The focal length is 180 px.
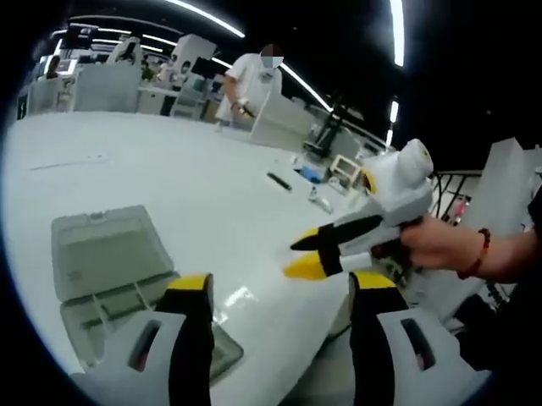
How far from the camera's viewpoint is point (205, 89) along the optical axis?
2846 mm

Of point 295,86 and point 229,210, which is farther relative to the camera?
point 295,86

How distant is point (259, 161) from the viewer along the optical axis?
0.830 m

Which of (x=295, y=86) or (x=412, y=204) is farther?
(x=295, y=86)

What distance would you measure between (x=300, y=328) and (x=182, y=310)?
8.61 inches

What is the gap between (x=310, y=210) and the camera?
0.598m

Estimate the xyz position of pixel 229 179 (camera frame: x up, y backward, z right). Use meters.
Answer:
(0.050, -0.523, -0.149)

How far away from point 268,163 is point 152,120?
65.9 centimetres

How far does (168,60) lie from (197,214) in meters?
4.497

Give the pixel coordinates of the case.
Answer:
(110, 271)

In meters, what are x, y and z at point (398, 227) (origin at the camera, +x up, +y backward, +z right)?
(-0.031, -0.151, 0.121)

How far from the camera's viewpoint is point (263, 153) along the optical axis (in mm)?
1009

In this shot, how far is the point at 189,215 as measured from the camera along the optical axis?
0.314 meters

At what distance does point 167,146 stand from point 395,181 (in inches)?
25.15

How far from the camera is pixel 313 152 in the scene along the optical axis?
1927 mm

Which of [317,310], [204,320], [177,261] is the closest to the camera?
[204,320]

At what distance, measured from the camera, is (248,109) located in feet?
4.479

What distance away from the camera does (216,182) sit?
0.473 meters
